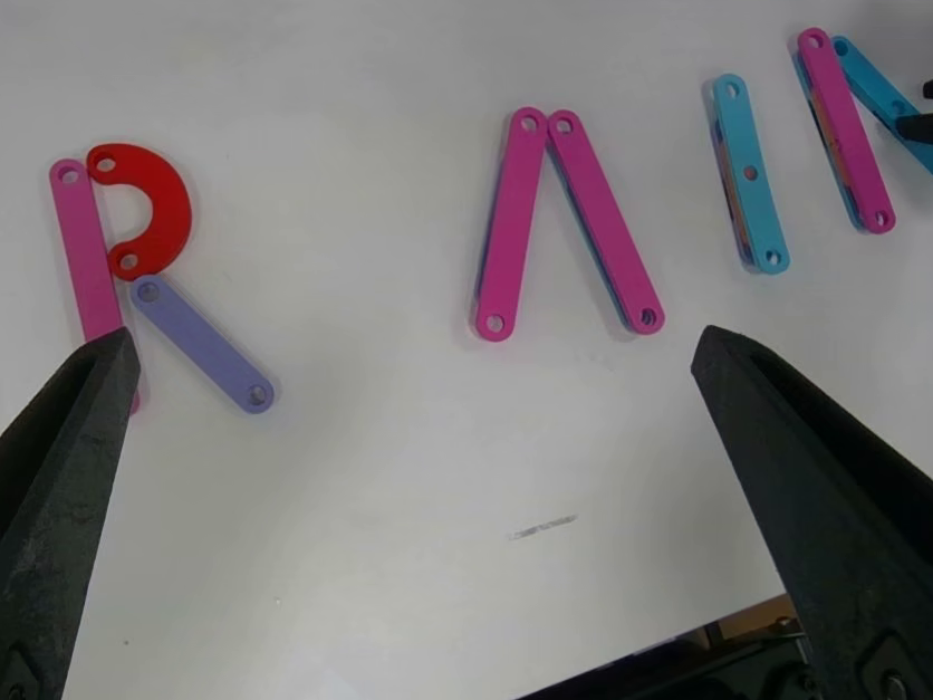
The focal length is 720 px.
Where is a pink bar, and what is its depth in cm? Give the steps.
Pixel: (605, 227)
Opposite edges: (555, 112), (651, 333)
Size in pixels = √((651 − 555)² + (333 − 112)²) = 241 px
Physical size ≈ 13.2 cm
Depth = focal length × physical size / size in pixels = 720 × 13.2 / 241 = 39.4 cm
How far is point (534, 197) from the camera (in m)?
0.380
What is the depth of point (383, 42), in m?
0.394
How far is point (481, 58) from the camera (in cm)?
40.2
